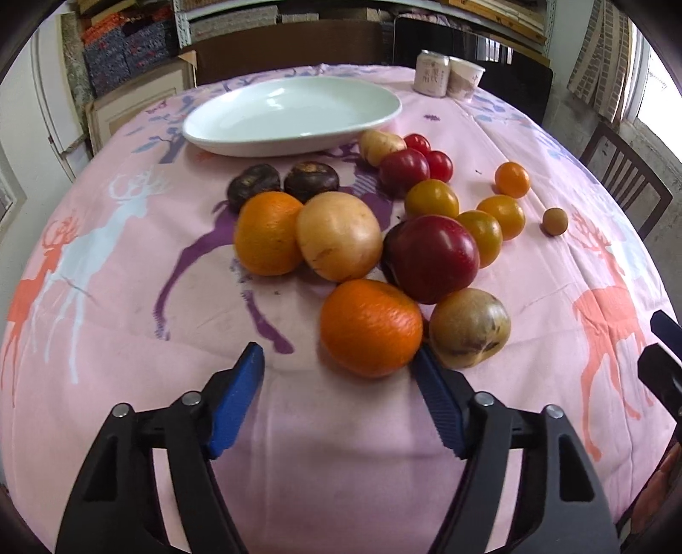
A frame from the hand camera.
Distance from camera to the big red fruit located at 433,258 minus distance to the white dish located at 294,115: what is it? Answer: Around -17 cm, I think.
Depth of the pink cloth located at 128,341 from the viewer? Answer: Somewhere near 12 cm.
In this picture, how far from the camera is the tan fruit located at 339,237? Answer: 11 cm or so.
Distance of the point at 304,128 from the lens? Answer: That's 25 cm.
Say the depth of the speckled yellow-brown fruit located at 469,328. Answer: It's about 10 cm away.
